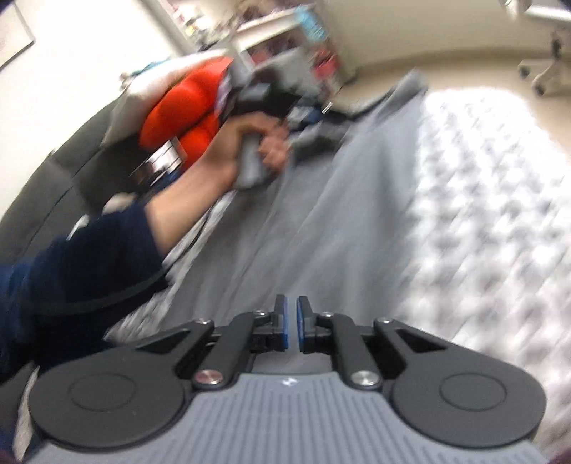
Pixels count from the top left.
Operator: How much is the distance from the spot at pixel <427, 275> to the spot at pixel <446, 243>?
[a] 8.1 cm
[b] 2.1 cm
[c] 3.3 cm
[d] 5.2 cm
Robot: c
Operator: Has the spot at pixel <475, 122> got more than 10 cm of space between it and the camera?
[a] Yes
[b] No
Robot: a
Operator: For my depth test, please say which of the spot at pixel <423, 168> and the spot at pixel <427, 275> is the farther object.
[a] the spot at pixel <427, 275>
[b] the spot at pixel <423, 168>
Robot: b
